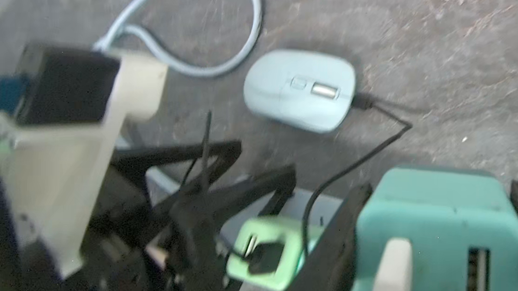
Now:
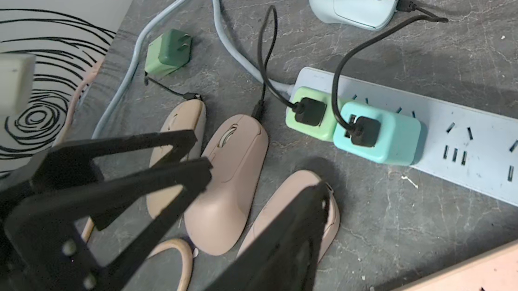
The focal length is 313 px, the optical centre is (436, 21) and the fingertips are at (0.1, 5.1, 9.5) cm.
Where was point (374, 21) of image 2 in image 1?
[327, 123]
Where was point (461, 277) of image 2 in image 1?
out of view
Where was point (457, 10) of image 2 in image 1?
[416, 108]
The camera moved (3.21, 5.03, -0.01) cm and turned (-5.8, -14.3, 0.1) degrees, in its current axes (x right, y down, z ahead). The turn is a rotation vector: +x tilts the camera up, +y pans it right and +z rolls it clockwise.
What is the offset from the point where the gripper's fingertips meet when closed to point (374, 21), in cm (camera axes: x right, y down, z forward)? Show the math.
Same point in image 1: (327, 123)
Lens distortion: small, but non-square pixels can throw off triangulation
Estimated depth: about 27.3 cm
Right of the camera = (x - centre x) * depth / focal length = (374 - 436) * 27.3 / 313 = -5.4 cm
Down from the camera = (y - centre y) * depth / focal length = (21 - 21) * 27.3 / 313 = 0.0 cm
From the fingertips = (right, down, depth) - fingertips = (-5.4, 0.0, 27.3) - (0.1, 5.1, 9.5) = (-5.5, -5.1, 17.8) cm
Is that point where the fingertips would close? no
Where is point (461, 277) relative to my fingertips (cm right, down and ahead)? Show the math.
Same point in image 1: out of view, so can't triangulate
Estimated depth: about 17.5 cm
Right of the camera: about 1.4 cm
Down from the camera: about 13.4 cm
From the fingertips = (right, down, depth) - fingertips = (1.4, 13.4, 17.5) - (0.1, 5.1, 9.5) = (1.3, 8.3, 8.0) cm
Is that point where the fingertips would close? no
